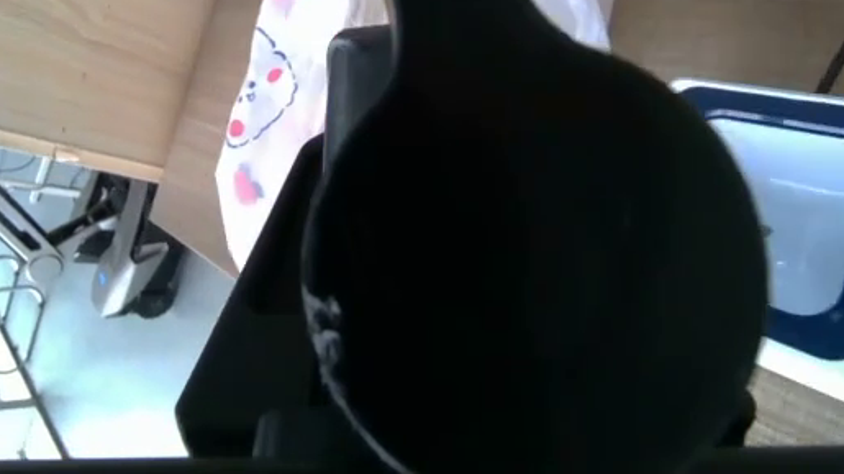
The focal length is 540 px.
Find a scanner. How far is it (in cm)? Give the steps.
Position in the image: (800, 238)
Opposite edges: (786, 92), (786, 376)
Span in the image = 376 - 92 = 284 px
Real span ≈ 10.2 cm
Depth = focal length × real span / span in the image = 540 × 10.2 / 284 = 19.4 cm
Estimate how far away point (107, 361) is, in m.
2.043
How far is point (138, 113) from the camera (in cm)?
63.0
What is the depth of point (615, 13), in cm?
31.5
